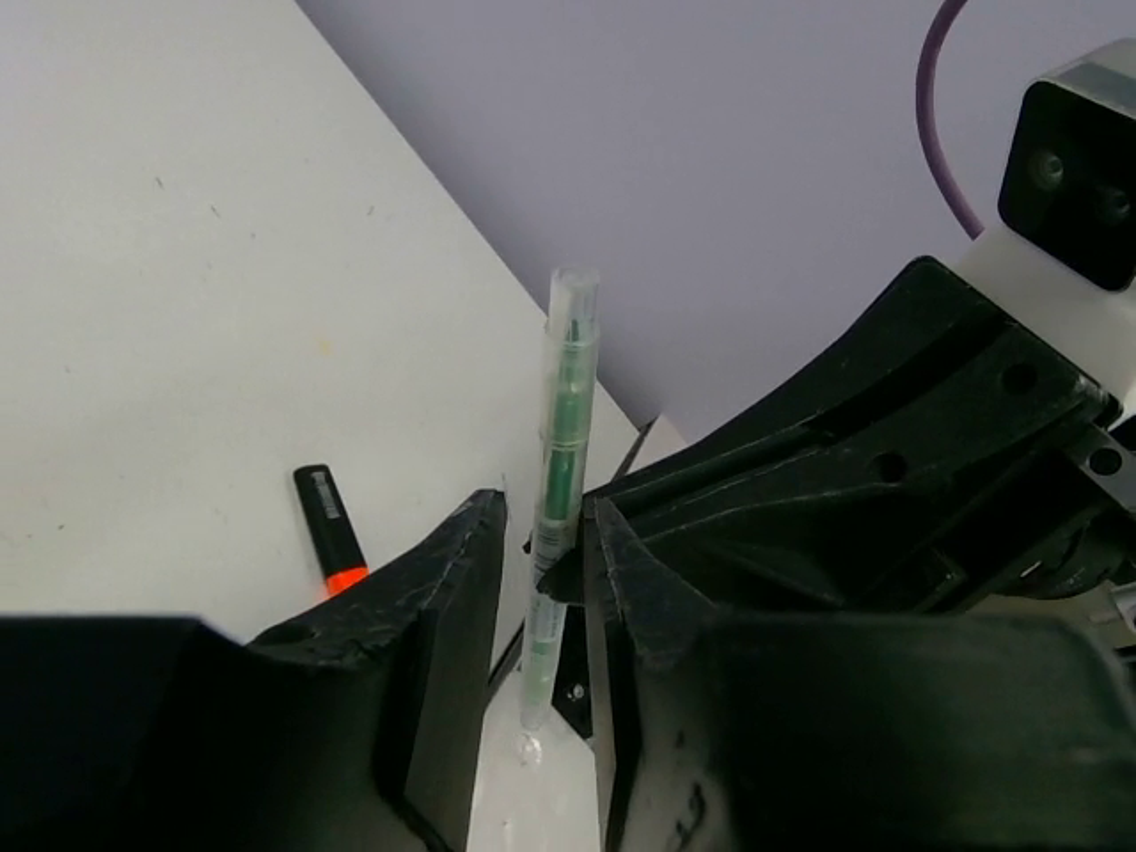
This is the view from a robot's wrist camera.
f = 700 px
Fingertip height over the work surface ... 28.5cm
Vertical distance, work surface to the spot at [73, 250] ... 0.0cm
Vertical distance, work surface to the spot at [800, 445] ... 32.3cm
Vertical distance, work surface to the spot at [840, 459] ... 33.1cm
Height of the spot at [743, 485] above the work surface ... 31.4cm
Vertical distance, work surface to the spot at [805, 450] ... 32.4cm
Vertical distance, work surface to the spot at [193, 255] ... 0.0cm
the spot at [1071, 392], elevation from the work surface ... 37.5cm
